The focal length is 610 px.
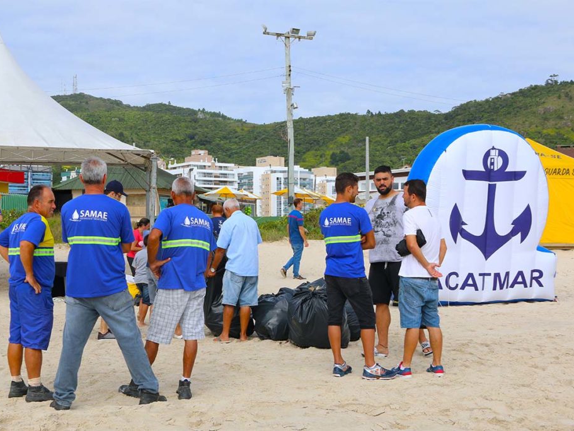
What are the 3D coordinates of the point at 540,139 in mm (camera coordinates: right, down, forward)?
(25689, -7670, 62224)

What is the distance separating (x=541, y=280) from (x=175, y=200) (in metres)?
6.57

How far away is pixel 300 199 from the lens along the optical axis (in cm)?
1305

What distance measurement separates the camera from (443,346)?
6.40 m

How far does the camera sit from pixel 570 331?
23.4ft

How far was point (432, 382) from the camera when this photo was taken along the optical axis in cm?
501

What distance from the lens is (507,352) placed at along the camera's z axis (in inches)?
239

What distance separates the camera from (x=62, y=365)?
13.6ft

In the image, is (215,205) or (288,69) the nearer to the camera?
(215,205)

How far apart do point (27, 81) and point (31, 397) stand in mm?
10111

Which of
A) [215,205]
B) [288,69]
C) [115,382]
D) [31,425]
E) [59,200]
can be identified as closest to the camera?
[31,425]

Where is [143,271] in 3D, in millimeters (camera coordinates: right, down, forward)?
(-1683, 657, 7094)

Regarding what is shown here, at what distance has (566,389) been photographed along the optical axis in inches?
191

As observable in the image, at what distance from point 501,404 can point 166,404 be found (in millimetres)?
2417

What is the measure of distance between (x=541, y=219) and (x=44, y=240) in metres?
7.34

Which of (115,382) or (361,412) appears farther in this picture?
(115,382)

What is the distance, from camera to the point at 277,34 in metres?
26.5

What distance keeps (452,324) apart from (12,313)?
5233 mm

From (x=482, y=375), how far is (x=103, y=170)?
11.7 ft

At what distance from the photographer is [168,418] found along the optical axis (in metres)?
4.06

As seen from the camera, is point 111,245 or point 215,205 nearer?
point 111,245

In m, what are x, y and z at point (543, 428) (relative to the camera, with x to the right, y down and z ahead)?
(1.65, 1.37, 3.94)

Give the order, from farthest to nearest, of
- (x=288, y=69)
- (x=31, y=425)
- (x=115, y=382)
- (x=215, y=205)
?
1. (x=288, y=69)
2. (x=215, y=205)
3. (x=115, y=382)
4. (x=31, y=425)
